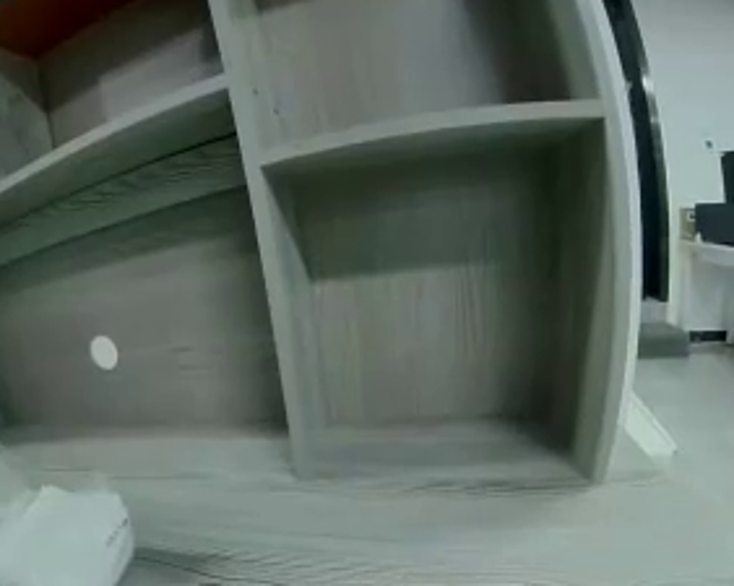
lens-to-tissue pack at column 40, row 545 distance:
149 millimetres
greater camera distance (point column 37, row 394, point column 89, row 459):
point column 37, row 394
z offset point column 50, row 212 from point column 58, row 175:
88 millimetres
farther of point column 503, row 303 and point column 527, row 563:
point column 503, row 303
point column 430, row 464 z distance from camera:
347 millimetres
straight-line distance the tissue pack at column 40, row 545 to point column 89, row 459:
259 millimetres
